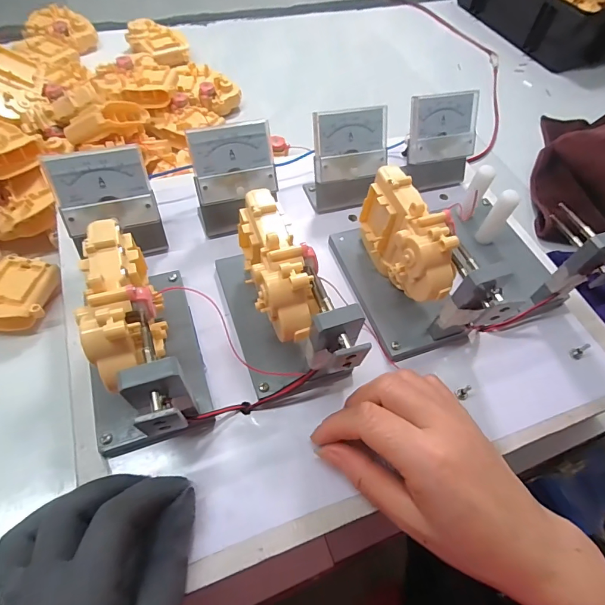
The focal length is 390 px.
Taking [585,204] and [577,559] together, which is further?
[585,204]

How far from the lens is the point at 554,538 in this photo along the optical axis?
206mm

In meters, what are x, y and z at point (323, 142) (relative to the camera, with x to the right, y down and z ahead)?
(0.017, -0.133, 0.327)

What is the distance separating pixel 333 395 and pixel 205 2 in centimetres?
79.7

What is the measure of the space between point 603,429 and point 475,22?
29.92 inches

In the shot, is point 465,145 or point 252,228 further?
point 465,145

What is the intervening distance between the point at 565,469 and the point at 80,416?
0.388m

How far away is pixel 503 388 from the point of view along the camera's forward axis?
0.284 meters

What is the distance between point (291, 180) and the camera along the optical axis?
15.72 inches

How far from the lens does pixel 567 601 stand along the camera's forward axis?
193 mm

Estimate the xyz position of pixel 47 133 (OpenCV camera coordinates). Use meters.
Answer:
(-0.279, -0.186, 0.432)

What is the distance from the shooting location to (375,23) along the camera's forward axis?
71.2cm

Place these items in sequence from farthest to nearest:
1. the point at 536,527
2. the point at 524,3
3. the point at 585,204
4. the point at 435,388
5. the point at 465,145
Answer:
1. the point at 524,3
2. the point at 585,204
3. the point at 465,145
4. the point at 435,388
5. the point at 536,527

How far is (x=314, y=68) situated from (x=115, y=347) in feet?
1.923

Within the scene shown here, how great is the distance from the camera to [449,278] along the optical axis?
0.257 m

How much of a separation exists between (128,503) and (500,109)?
687mm

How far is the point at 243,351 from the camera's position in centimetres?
27.8

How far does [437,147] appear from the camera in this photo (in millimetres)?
363

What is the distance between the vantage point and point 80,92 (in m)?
0.427

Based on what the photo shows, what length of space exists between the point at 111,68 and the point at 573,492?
0.975m

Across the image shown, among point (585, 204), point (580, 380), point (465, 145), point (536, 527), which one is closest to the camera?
point (536, 527)

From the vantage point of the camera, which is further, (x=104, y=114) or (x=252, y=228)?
(x=104, y=114)

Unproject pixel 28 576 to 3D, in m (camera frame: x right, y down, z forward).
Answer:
(-0.128, 0.127, 0.184)
